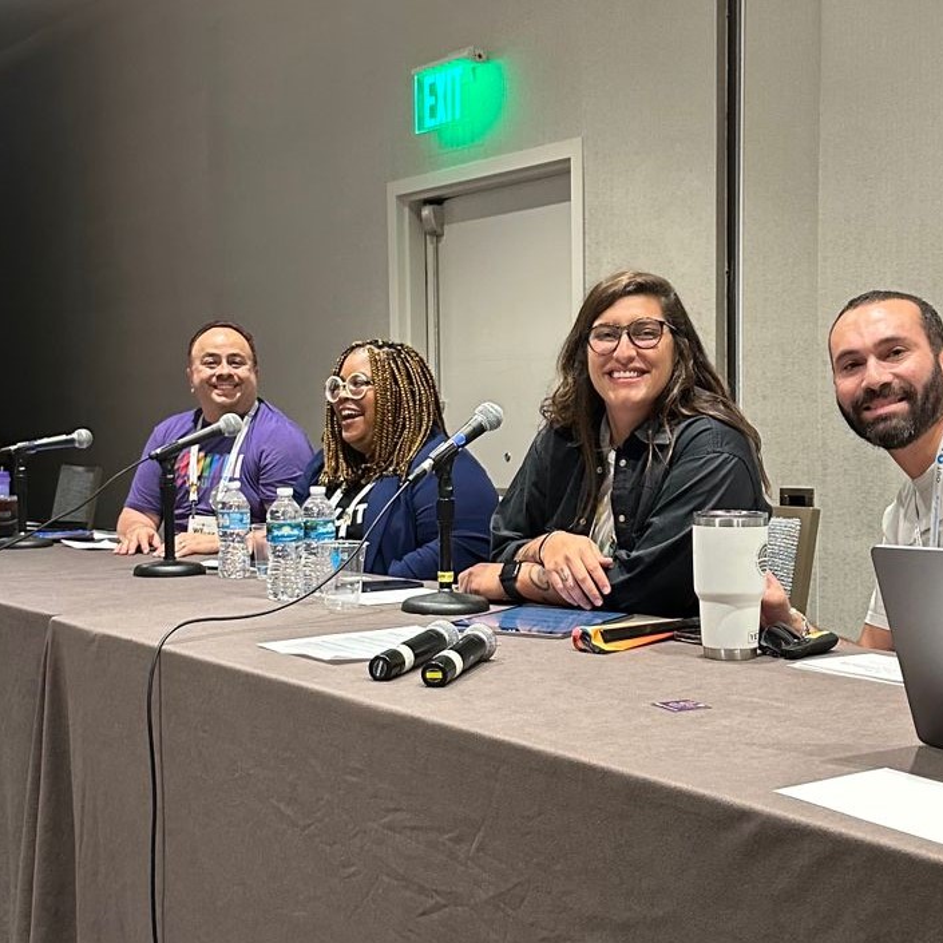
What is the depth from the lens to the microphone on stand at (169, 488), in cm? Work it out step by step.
Edge pixels: (224, 413), (181, 577)
True span across the line of sight ≈ 32.8 cm
Span in the image = sqrt((224 - 181)^2 + (577 - 413)^2) = 170 px
Focal length ≈ 1250 px
Depth = focal length * true span / span in the image = 1250 * 32.8 / 170 = 241.2 cm
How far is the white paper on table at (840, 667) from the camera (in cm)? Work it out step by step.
Edge pixels: (789, 665), (902, 677)
True span across the line of sight ≈ 12.9 cm
Span in the image = sqrt((902 - 789)^2 + (677 - 665)^2) = 114 px
Depth = focal length * true span / span in the image = 1250 * 12.9 / 114 = 141.4 cm
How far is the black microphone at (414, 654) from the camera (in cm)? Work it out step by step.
Edge pixels: (369, 676), (458, 626)
True span across the line of sight ≈ 11.4 cm
Span in the image = sqrt((458 - 369)^2 + (676 - 626)^2) = 102 px
Depth = focal length * true span / span in the image = 1250 * 11.4 / 102 = 139.7 cm
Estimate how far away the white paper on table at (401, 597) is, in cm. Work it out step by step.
Edge pixels: (359, 598), (433, 591)
True span across the line of sight ≈ 12.2 cm
Span in the image = sqrt((433 - 359)^2 + (598 - 591)^2) = 74 px
Depth = focal length * true span / span in the image = 1250 * 12.2 / 74 = 206.1 cm
